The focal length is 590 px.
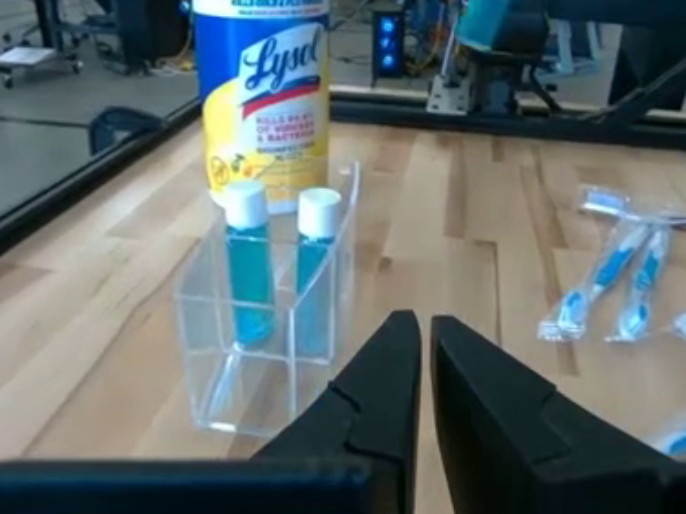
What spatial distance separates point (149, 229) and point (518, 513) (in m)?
0.456

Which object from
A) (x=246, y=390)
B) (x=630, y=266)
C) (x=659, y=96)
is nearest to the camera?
(x=246, y=390)

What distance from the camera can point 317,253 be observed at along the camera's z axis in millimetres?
325

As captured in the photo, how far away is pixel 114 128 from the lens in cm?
66.0

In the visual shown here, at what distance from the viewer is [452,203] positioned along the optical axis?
543mm

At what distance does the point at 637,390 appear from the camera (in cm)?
33.2

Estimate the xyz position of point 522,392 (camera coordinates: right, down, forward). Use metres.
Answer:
(0.022, 0.017, 0.073)

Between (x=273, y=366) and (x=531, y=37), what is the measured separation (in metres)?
0.552

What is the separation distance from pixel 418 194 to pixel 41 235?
1.054 ft

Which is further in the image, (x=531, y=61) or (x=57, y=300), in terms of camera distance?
(x=531, y=61)

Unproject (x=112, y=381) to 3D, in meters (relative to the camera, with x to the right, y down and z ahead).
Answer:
(-0.125, 0.067, 0.331)

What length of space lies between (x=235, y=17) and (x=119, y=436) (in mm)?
295

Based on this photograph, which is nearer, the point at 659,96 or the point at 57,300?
the point at 57,300

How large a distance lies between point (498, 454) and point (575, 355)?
0.318 meters

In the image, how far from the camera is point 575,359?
0.357m

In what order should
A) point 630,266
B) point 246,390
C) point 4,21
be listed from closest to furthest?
point 246,390 → point 630,266 → point 4,21

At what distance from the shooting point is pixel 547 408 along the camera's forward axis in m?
0.069

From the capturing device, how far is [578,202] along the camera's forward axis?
55.1cm

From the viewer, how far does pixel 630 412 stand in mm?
315

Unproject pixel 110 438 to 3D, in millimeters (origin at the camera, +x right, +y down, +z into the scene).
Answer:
(-113, 88, 296)

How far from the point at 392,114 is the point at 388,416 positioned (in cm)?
69.5

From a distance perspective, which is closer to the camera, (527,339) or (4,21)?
(527,339)

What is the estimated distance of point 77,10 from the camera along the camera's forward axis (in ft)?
13.083
